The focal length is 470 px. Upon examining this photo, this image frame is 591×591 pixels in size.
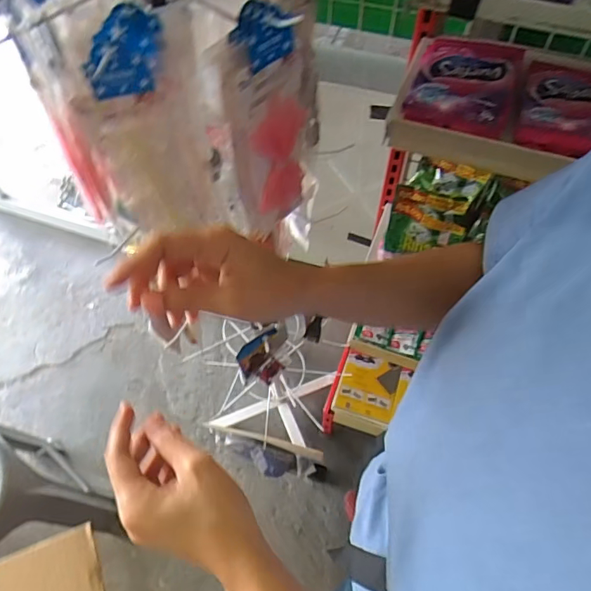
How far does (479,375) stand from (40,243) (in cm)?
194.1

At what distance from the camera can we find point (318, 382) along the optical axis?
1.425 metres

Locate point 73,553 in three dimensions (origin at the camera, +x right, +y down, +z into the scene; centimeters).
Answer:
(-27.6, 32.1, 58.9)

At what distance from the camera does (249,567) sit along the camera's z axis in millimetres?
302

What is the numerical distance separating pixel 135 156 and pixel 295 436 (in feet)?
3.511

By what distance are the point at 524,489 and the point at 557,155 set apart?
1.470 ft

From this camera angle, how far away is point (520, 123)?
0.561 metres

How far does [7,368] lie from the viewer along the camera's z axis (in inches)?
62.98

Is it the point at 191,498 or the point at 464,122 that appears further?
the point at 464,122

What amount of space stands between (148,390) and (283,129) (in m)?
1.237

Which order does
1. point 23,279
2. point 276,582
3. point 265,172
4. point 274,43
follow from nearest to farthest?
point 276,582
point 274,43
point 265,172
point 23,279

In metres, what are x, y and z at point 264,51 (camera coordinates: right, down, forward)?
(-0.025, -0.198, 0.384)

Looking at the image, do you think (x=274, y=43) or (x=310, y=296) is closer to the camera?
(x=310, y=296)

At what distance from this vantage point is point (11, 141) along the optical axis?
5.652 feet

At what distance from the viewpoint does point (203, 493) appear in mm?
313

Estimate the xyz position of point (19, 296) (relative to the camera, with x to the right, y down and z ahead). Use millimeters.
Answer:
(-1022, 4, 1755)

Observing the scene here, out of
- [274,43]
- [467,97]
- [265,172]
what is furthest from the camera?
[467,97]

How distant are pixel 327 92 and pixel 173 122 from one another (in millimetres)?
722

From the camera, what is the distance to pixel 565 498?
0.233 meters

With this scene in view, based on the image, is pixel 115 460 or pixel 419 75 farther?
pixel 419 75

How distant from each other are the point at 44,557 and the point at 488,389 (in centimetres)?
57.7

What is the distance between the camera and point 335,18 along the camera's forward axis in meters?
0.838

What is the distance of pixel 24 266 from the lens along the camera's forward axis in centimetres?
183.2
